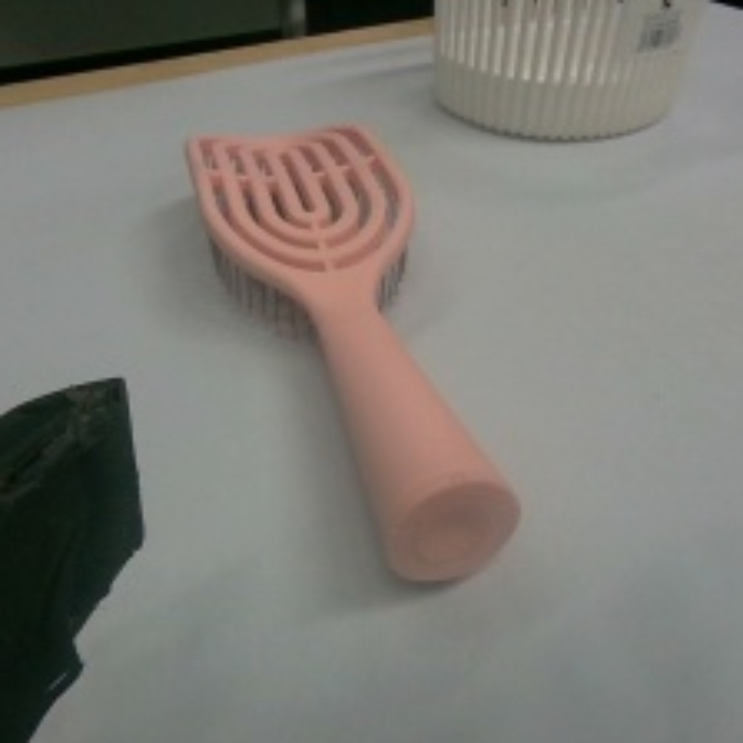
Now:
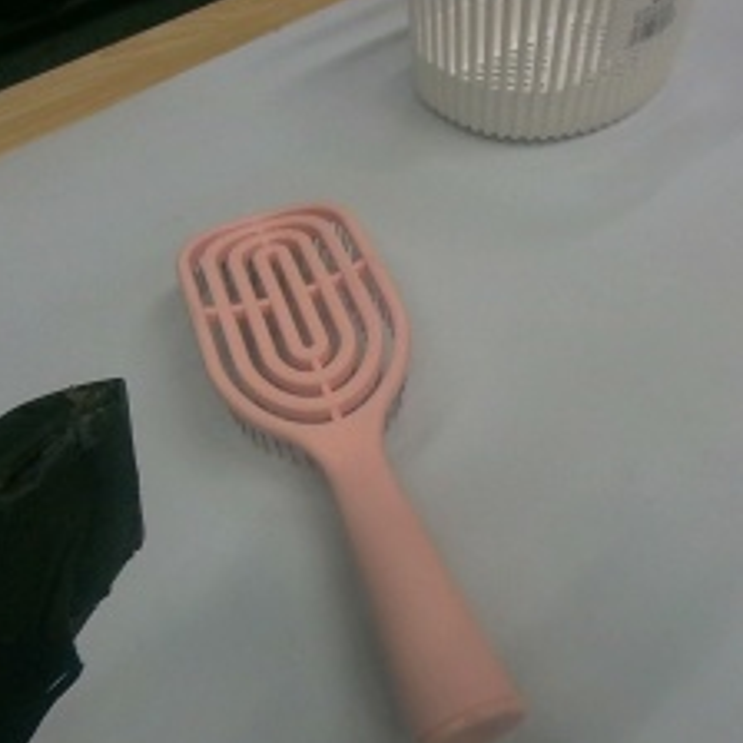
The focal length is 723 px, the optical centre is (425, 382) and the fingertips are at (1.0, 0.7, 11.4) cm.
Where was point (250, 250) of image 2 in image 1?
[262, 149]
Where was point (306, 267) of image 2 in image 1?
[316, 161]
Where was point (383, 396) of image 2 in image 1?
[380, 258]
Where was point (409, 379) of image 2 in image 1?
[409, 258]
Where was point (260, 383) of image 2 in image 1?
[259, 233]
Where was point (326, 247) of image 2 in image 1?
[338, 149]
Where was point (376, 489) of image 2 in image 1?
[366, 323]
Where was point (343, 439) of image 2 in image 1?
[335, 286]
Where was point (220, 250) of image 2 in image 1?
[232, 145]
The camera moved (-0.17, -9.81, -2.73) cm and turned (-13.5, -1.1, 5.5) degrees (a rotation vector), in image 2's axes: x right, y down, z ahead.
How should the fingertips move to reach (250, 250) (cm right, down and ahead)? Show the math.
Match in image 1: (262, 149)
Lens distortion: small
Without the rotation = (262, 149) rotated by (13.5, 1.1, -5.5) degrees = (227, -38)
Disparity in y = -38 - 250 = -288 px
Pixels from centre = -38 - 382 = -420 px
Depth = (focal length · move down - pixels from centre · move ahead) / disparity = (723 · (-9.81) - (-420) · (-2.73)) / (-288) = (-7092.63 - 1146.6) / (-288) = -8239.23 / (-288) = 28.6 cm
Right of the camera = (x - centre x) · depth / focal length = (250 - 425) · 28.6 / 723 = -6.9 cm
Down from the camera = (y - centre y) · depth / focal length = (250 - 382) · 28.6 / 723 = -5.2 cm
Offset = (right, down, depth) - fingertips = (-6.9, -5.2, 28.6) - (1.0, 0.7, 11.4) = (-7.9, -5.9, 17.2) cm
Would closing now pinch that exact spot? no
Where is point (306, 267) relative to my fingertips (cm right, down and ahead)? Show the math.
Match in image 1: (316, 161)
Lens distortion: small
Without the rotation = (316, 161) rotated by (13.5, 1.1, -5.5) degrees = (288, -30)
Disparity in y = -30 - 267 = -297 px
Pixels from centre = -30 - 382 = -412 px
Depth = (focal length · move down - pixels from centre · move ahead) / disparity = (723 · (-9.81) - (-412) · (-2.73)) / (-297) = (-7092.63 - 1124.76) / (-297) = -8217.39 / (-297) = 27.7 cm
Right of the camera = (x - centre x) · depth / focal length = (306 - 425) · 27.7 / 723 = -4.6 cm
Down from the camera = (y - centre y) · depth / focal length = (267 - 382) · 27.7 / 723 = -4.4 cm
Offset = (right, down, depth) - fingertips = (-4.6, -4.4, 27.7) - (1.0, 0.7, 11.4) = (-5.6, -5.1, 16.3) cm
Would closing now pinch that exact spot? no
